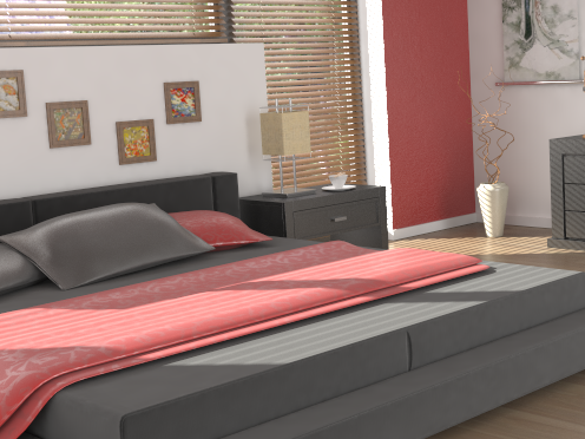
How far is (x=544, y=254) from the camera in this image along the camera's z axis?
555cm

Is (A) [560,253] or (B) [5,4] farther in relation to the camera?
(A) [560,253]

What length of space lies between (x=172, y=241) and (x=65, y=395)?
1.68m

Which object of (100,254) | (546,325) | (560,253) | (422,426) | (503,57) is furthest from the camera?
(503,57)

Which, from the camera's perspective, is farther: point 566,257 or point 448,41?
point 448,41

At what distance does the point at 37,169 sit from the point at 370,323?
87.2 inches

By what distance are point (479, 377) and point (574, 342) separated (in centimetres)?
47

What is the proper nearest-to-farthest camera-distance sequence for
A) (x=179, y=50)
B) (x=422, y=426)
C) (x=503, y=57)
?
(x=422, y=426), (x=179, y=50), (x=503, y=57)

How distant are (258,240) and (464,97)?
2.71 meters

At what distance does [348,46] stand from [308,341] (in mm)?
3646

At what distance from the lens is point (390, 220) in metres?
6.35

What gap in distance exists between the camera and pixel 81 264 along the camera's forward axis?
392 centimetres

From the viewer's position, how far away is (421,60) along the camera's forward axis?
6419 millimetres

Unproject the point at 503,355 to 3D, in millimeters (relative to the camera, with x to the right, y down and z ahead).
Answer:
(614, 398, 3017)

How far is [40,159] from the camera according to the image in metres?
4.70

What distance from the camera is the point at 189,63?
5.18 meters

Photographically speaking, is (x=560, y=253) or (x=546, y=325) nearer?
(x=546, y=325)

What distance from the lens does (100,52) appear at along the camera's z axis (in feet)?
15.9

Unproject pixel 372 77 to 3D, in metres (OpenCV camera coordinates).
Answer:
(0.48, -0.86, 6.30)

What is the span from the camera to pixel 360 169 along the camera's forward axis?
640cm

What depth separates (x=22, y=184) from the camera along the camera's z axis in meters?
4.66

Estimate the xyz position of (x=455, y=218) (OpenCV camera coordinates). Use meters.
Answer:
(1.06, 0.00, 6.70)

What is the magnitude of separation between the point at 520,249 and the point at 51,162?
8.42 feet
